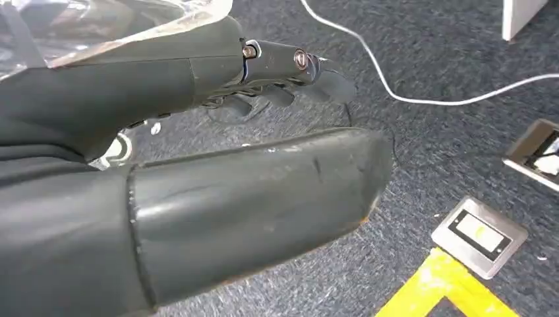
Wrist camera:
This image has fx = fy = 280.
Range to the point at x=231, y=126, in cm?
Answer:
91.0 cm
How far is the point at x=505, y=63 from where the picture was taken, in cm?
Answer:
63.3 cm
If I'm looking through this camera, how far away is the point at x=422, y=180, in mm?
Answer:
616 mm
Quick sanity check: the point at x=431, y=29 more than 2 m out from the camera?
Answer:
no
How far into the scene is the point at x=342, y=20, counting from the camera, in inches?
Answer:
34.8 in
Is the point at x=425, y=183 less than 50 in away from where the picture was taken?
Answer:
yes
